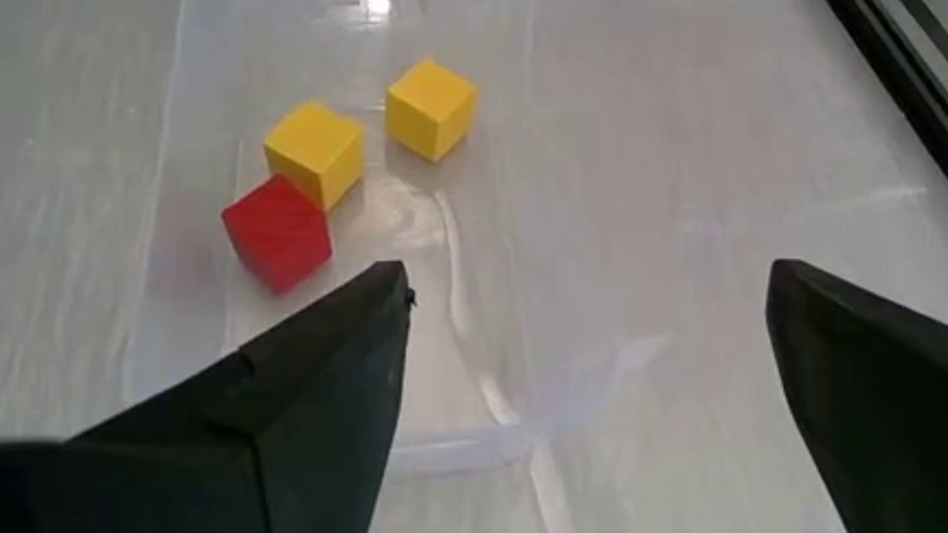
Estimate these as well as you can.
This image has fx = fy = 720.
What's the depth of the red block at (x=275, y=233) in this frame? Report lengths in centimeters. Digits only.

27.1

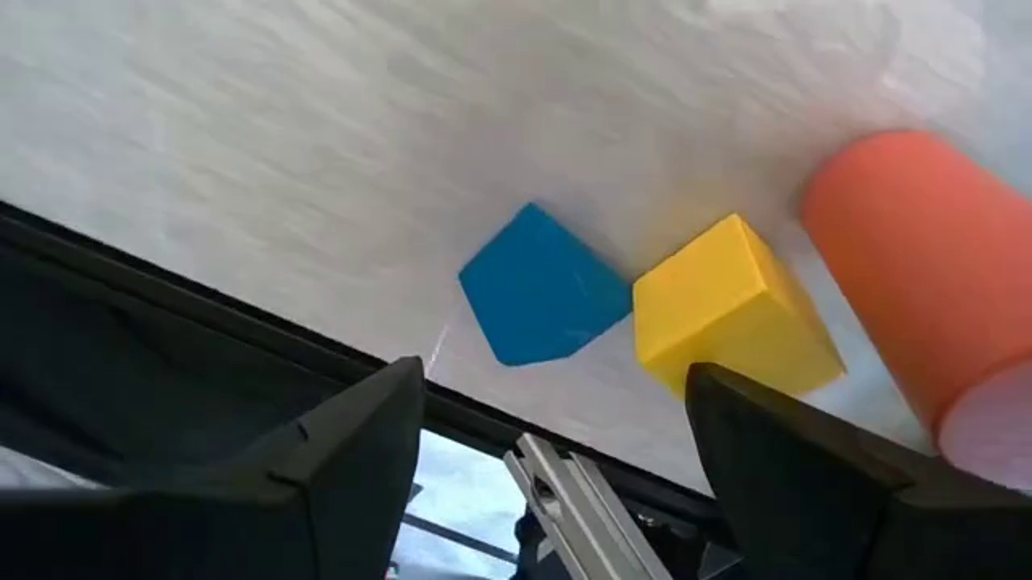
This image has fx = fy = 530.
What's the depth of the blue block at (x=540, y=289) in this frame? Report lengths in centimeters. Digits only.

11.9

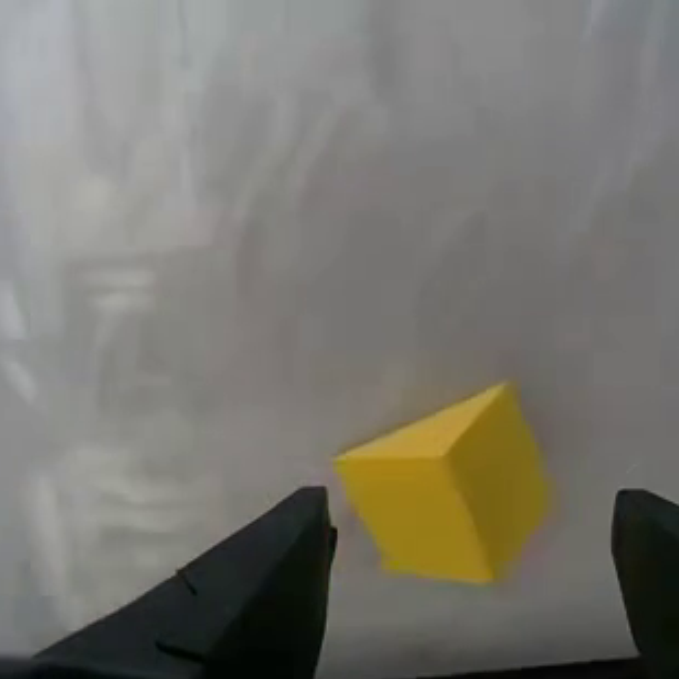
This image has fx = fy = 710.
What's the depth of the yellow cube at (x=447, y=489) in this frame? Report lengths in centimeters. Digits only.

13.2

